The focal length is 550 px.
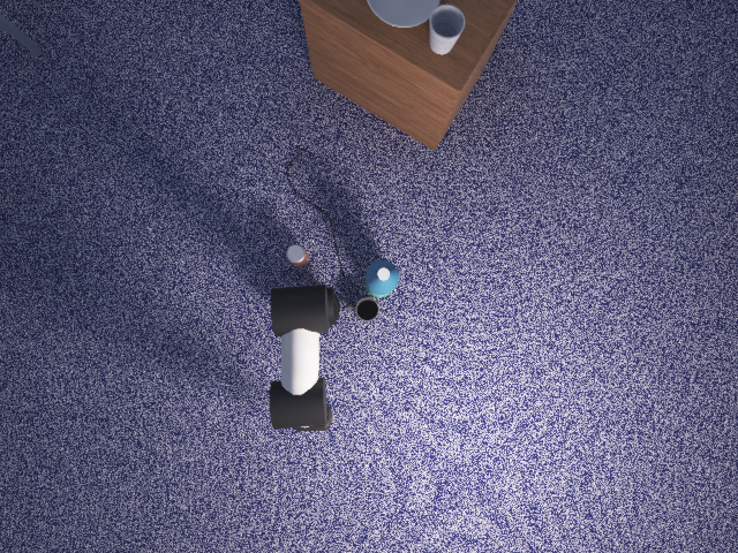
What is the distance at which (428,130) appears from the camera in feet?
5.269

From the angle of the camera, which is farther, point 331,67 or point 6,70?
point 6,70

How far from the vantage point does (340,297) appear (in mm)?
1680

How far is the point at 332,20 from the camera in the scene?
1322mm

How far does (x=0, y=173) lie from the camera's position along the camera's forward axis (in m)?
1.698

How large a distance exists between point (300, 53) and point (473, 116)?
57.7 cm

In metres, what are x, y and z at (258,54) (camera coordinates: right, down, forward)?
(-0.340, -0.689, 1.744)

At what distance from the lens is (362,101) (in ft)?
5.549

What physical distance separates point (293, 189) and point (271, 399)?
0.748 meters

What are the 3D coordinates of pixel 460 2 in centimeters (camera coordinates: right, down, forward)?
(22.0, -65.5, 130.8)

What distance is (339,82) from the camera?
165.3cm

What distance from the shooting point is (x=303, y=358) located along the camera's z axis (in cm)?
116.3

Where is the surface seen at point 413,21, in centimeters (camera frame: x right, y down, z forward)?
(10.5, -59.8, 128.9)

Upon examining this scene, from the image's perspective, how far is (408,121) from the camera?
1626 mm

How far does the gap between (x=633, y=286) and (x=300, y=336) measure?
1124 millimetres

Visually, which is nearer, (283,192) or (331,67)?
(331,67)

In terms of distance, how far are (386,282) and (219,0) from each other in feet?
3.511

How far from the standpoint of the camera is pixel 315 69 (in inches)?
65.72

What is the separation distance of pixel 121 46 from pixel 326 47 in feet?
2.275

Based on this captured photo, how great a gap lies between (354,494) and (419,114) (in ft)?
3.652
